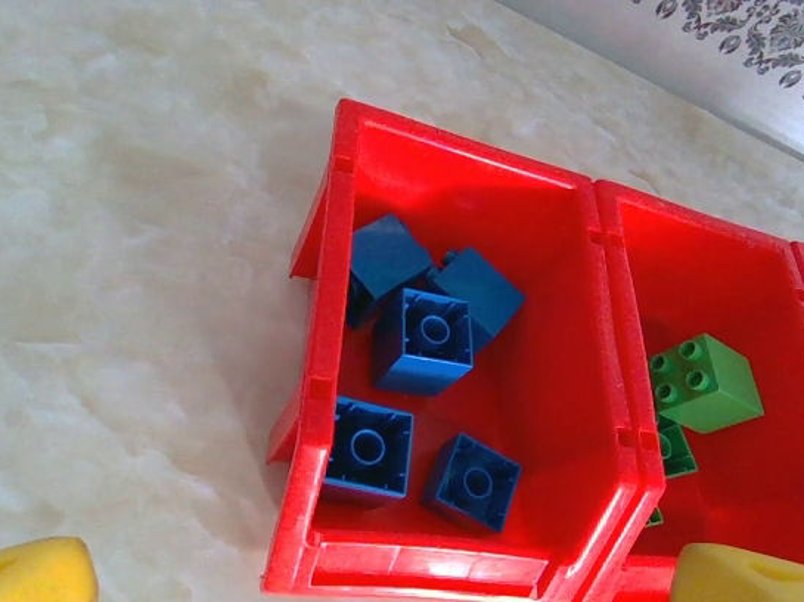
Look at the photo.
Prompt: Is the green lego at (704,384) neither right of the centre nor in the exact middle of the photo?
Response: no

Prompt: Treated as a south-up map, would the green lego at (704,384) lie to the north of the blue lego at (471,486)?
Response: no

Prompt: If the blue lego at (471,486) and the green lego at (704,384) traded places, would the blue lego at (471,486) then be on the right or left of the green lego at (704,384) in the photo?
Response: right

